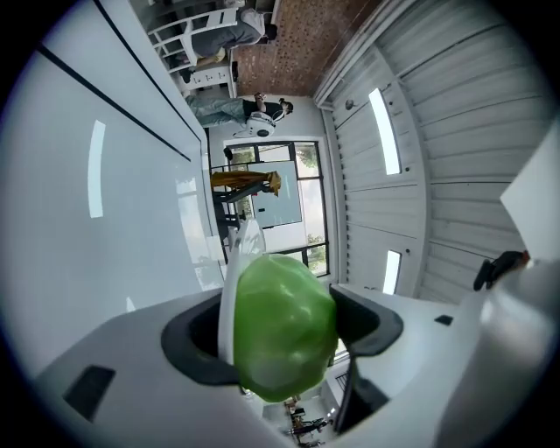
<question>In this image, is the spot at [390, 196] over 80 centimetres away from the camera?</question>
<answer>Yes</answer>
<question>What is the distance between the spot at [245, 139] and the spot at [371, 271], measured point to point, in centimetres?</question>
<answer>373.4 centimetres</answer>
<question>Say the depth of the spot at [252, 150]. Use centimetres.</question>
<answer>269.8 centimetres</answer>
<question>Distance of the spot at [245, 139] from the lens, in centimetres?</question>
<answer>241.2 centimetres</answer>
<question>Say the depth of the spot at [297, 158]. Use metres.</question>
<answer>2.890 metres</answer>
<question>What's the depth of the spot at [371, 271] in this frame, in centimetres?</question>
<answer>228.3 centimetres</answer>
